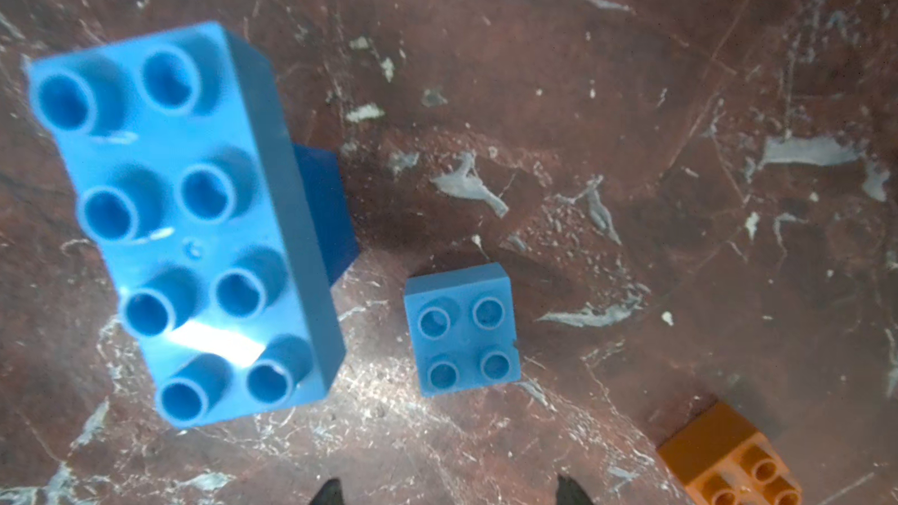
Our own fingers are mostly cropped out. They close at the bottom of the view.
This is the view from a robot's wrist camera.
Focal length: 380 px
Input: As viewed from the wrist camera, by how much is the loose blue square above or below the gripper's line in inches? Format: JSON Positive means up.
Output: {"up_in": 0.9}
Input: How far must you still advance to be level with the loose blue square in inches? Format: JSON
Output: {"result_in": 1.4}
